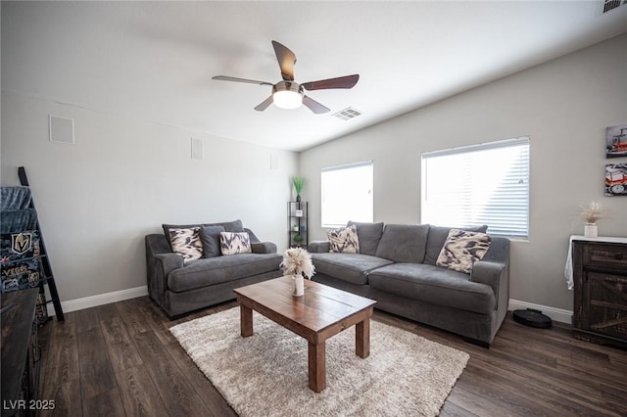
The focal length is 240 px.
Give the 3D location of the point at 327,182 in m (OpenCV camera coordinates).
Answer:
(0.29, -0.53, 5.03)

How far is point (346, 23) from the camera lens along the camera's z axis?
192 cm

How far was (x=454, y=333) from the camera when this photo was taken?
91.1 inches

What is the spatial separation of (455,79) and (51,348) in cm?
481

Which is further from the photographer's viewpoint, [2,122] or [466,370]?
[2,122]

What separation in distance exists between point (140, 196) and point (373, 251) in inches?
135

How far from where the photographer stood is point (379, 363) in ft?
6.24

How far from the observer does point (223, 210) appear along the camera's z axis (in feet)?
14.1

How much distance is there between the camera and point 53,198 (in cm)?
283

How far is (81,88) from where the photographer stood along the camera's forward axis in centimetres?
259

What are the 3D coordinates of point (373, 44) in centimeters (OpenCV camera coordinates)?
(53, -145, 215)

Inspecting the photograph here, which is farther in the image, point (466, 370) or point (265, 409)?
point (466, 370)

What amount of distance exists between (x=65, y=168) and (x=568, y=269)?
547cm

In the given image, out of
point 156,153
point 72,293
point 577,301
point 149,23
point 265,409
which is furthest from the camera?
point 156,153

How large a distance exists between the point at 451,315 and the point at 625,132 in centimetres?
228

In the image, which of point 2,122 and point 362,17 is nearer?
point 362,17

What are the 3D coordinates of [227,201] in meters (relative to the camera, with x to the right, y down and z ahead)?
(-1.52, -0.13, 4.34)

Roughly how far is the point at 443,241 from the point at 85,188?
4.47 m

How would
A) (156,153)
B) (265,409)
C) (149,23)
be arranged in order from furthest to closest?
(156,153)
(149,23)
(265,409)

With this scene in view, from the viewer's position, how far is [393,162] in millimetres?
3883

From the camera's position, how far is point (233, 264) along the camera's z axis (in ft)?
10.2

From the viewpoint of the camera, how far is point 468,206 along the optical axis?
126 inches

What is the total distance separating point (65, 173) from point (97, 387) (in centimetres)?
250
